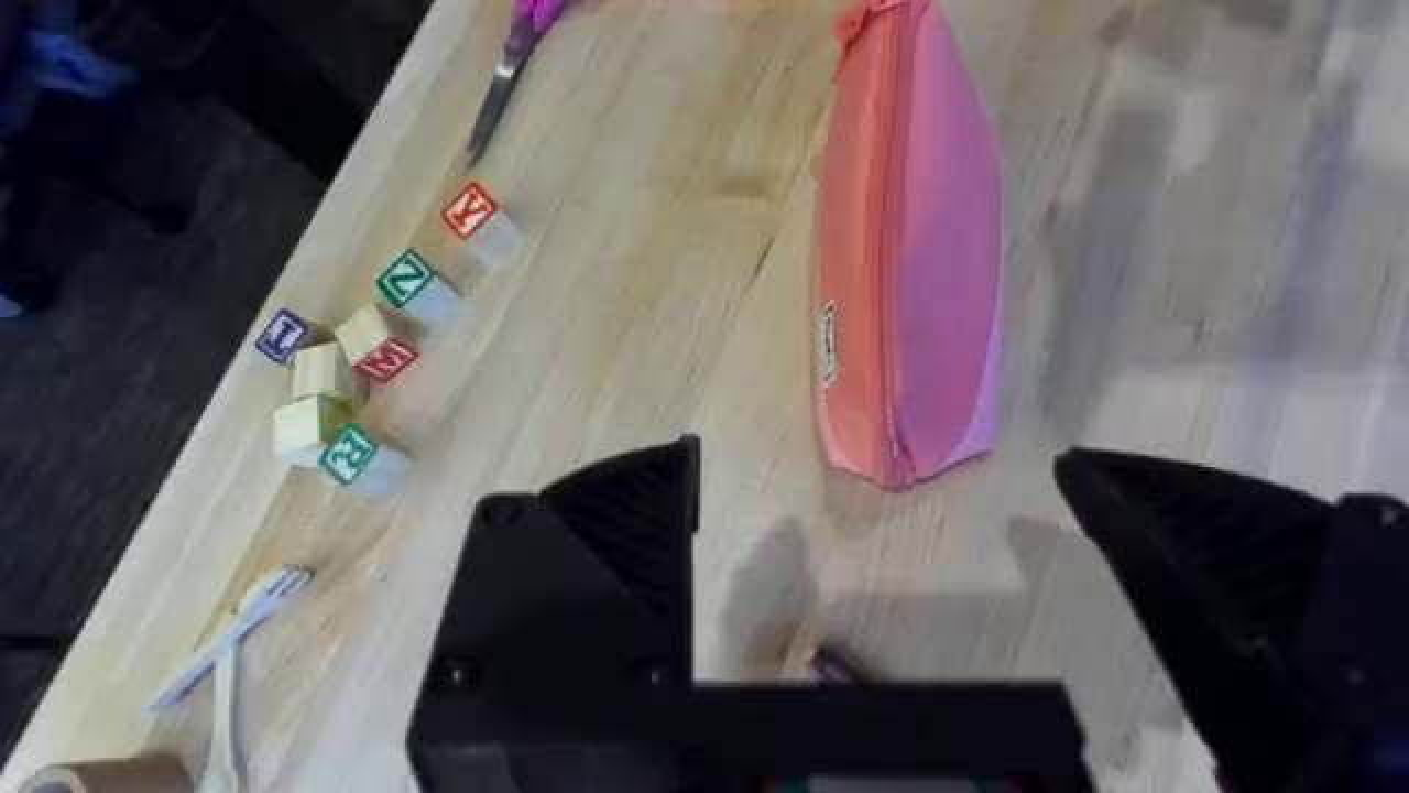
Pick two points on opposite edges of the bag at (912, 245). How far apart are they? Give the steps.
Actual size ≈ 8.6 cm
Endpoints: (817, 245), (1000, 245)
Apparent size = 1000 − 817 = 183 px
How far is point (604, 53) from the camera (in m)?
0.52
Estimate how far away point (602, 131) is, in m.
0.50
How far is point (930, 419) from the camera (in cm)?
33.0
